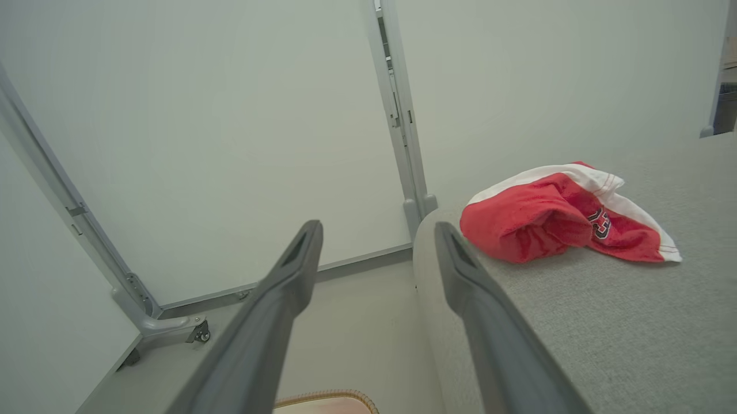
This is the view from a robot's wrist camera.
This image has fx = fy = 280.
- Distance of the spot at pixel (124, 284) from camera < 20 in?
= no
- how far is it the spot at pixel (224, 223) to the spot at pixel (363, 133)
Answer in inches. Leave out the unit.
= 20.2
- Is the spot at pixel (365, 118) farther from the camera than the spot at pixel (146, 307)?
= no
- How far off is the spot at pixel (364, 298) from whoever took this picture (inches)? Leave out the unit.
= 34.2
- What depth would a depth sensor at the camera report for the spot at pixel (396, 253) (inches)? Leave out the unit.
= 40.8
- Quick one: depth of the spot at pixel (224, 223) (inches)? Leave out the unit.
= 34.8
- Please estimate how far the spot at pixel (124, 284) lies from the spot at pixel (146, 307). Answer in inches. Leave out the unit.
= 5.0
